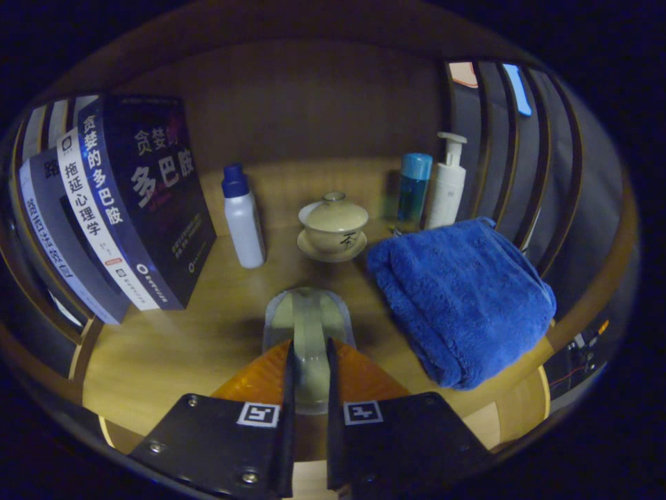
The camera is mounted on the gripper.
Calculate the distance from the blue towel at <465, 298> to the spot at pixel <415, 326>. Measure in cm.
4.5 centimetres
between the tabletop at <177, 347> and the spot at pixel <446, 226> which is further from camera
The spot at pixel <446, 226>.
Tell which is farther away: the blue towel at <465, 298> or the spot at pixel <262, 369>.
Looks like the blue towel at <465, 298>.
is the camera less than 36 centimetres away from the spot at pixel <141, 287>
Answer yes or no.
yes
